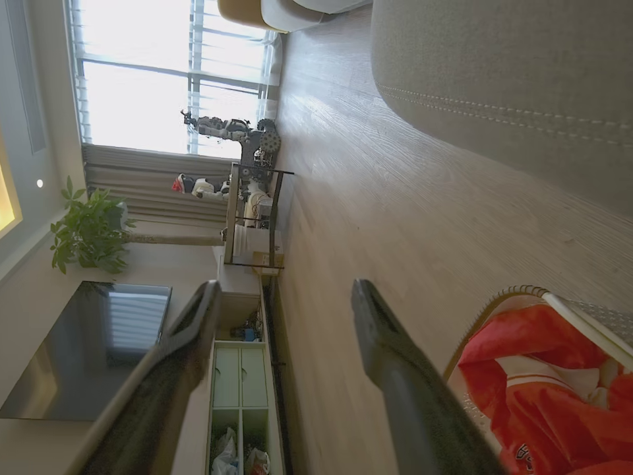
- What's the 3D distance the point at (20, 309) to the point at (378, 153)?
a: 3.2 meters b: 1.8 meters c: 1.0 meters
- a
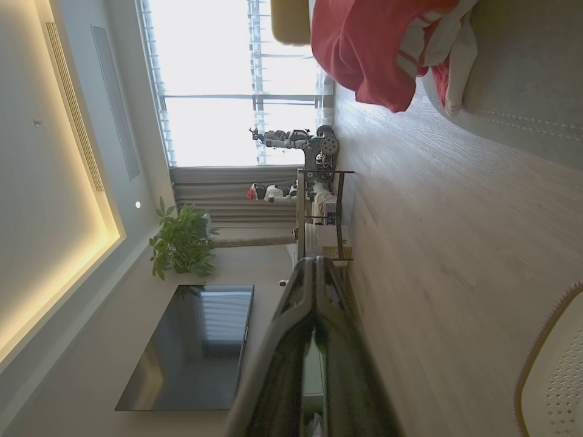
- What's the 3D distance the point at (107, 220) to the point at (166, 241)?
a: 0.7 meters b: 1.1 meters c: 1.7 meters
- a
